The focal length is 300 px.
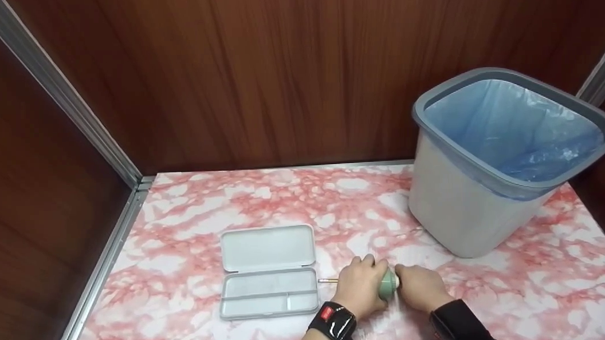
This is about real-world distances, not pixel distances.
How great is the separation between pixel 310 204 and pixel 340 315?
0.327m

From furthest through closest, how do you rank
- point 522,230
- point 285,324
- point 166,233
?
point 166,233 > point 522,230 > point 285,324

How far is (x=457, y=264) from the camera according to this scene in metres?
0.635

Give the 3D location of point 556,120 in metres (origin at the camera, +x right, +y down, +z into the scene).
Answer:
(0.447, -0.087, 0.519)

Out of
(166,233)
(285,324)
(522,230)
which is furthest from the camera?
(166,233)

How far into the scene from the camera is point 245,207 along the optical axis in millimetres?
791

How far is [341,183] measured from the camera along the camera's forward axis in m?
0.810

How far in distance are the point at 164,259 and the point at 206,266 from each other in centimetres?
10.7

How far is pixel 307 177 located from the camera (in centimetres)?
83.2

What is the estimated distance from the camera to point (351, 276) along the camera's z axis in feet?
1.770

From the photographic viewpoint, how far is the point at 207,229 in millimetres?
754

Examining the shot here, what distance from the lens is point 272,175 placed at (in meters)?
0.850

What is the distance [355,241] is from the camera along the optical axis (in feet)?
2.284

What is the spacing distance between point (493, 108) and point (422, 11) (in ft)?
0.794

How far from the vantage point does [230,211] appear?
0.787 meters

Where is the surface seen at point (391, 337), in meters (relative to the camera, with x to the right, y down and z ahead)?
(0.165, 0.310, 0.563)

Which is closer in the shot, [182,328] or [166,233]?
[182,328]

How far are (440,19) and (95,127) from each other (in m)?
0.829

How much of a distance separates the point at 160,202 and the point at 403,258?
64.1 cm

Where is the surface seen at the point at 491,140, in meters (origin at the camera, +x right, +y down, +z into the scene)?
(0.398, -0.061, 0.625)

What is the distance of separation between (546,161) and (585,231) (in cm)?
28.9

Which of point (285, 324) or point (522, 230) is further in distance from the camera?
point (522, 230)

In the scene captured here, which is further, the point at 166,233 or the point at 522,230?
the point at 166,233
